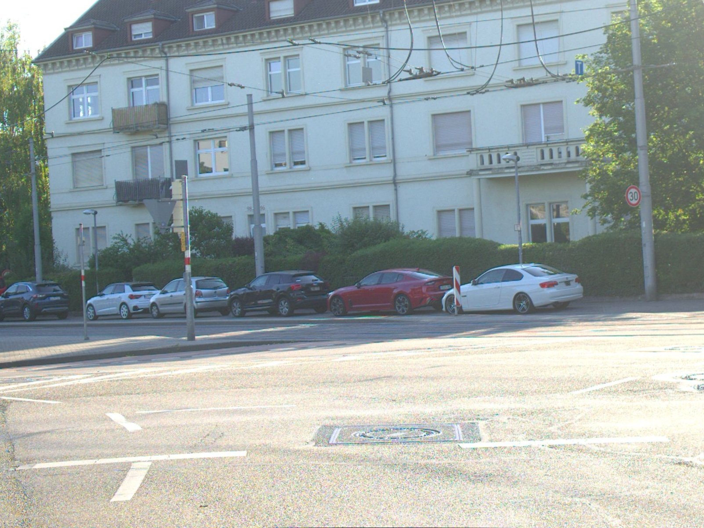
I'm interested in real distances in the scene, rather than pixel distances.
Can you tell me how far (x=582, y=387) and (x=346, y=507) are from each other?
22.3 ft

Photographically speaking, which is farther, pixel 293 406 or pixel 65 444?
pixel 293 406

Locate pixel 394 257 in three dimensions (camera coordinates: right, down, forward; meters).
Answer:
(1.46, -0.24, 51.55)

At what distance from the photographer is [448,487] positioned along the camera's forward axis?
940cm

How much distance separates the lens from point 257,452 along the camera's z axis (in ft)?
36.5

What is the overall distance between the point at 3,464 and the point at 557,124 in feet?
184

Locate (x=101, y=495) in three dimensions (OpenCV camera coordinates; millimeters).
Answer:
(-1597, 1466, 9645)

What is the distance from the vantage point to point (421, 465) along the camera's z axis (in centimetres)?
1023

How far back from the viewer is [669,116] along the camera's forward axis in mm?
47036

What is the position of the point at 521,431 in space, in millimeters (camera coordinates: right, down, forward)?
(1346, 1323, 11982)

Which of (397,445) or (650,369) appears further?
(650,369)

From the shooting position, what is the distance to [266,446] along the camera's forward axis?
11479 millimetres

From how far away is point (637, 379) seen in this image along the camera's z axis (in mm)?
15834

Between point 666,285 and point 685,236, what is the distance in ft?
4.81

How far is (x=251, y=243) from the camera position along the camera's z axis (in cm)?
6809

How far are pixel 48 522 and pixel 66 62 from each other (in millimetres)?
72612

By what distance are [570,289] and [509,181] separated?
83.1ft

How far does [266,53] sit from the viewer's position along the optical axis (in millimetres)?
73243

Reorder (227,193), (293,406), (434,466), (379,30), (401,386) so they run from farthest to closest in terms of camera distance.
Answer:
(227,193) → (379,30) → (401,386) → (293,406) → (434,466)

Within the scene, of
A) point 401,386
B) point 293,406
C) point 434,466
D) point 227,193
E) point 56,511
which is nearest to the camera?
point 56,511

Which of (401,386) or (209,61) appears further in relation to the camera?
(209,61)

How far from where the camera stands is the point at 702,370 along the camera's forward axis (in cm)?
1661

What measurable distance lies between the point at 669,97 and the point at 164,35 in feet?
122
